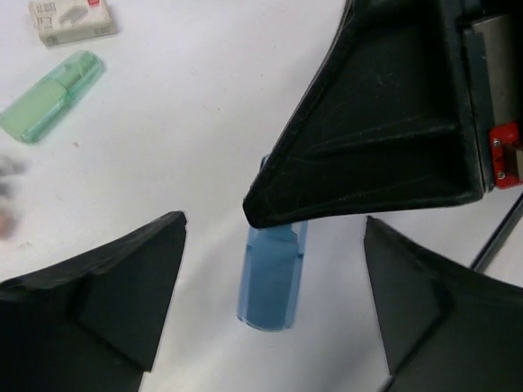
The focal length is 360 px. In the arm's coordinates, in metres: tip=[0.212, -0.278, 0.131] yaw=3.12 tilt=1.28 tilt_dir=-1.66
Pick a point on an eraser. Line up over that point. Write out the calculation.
Eraser: at (72, 18)
Spot straight below the gripper: (272, 224)
Offset right in the picture ≈ -0.147 m
Offset up in the picture ≈ 0.181 m
Picture right, in the arm's axes = (cos(yaw), sin(yaw)) = (cos(3.12), sin(3.12)) = (-1.000, 0.022)
Picture up, in the arm's axes = (-sin(yaw), cos(yaw)) = (-0.022, -1.000)
Move = offset right × picture right + offset up × picture up = -0.147 × (-1.000, 0.022) + 0.181 × (-0.022, -1.000) = (0.143, -0.184) m
Goal = tip + move = (0.212, -0.278) + (0.143, -0.184) = (0.355, -0.462) m
Length of the move = √(0.143² + (-0.184)²) = 0.233 m
Lined up before the move (within 0.02 m)? 0.233 ≥ 0.02, so no
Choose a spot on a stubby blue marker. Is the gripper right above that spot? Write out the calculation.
Stubby blue marker: at (271, 281)
Spot straight below the gripper: (272, 224)
Offset right in the picture ≈ 0.000 m
Offset up in the picture ≈ -0.023 m
Picture right, in the arm's axes = (cos(yaw), sin(yaw)) = (cos(3.12), sin(3.12)) = (-1.000, 0.022)
Picture up, in the arm's axes = (-sin(yaw), cos(yaw)) = (-0.022, -1.000)
Move = offset right × picture right + offset up × picture up = 0.000 × (-1.000, 0.022) + (-0.023) × (-0.022, -1.000) = (0.001, 0.023) m
Goal = tip + move = (0.212, -0.278) + (0.001, 0.023) = (0.213, -0.255) m
Length of the move = √(0.001² + 0.023²) = 0.023 m
Lined up (within 0.02 m)? 0.023 ≥ 0.02, so no
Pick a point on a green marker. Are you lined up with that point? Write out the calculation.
Green marker: at (50, 97)
Spot straight below the gripper: (272, 224)
Offset right in the picture ≈ -0.147 m
Offset up in the picture ≈ 0.111 m
Picture right, in the arm's axes = (cos(yaw), sin(yaw)) = (cos(3.12), sin(3.12)) = (-1.000, 0.022)
Picture up, in the arm's axes = (-sin(yaw), cos(yaw)) = (-0.022, -1.000)
Move = offset right × picture right + offset up × picture up = -0.147 × (-1.000, 0.022) + 0.111 × (-0.022, -1.000) = (0.145, -0.114) m
Goal = tip + move = (0.212, -0.278) + (0.145, -0.114) = (0.357, -0.392) m
Length of the move = √(0.145² + (-0.114)²) = 0.184 m
Lined up (within 0.02 m)? 0.184 ≥ 0.02, so no
